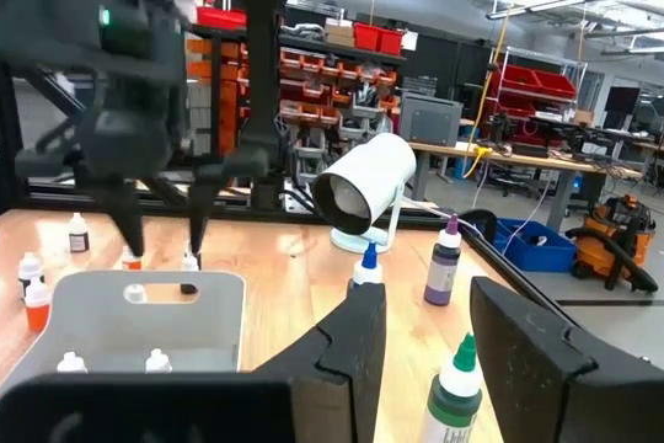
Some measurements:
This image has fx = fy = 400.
Should a hand pushing the white cap located at (x=73, y=363) toward the gripper rest on its left side, camera's view?
=> Yes
Sweeping upward from the bottom border of the picture, would the white cap located at (x=73, y=363) be reached before the orange bottle located at (x=37, y=293)?
=> Yes
Sorting the orange bottle located at (x=37, y=293) and the white cap located at (x=73, y=363) by pixel row counted from the top, largest first, which ends up first in the list: the orange bottle located at (x=37, y=293) or the white cap located at (x=73, y=363)?
=> The white cap
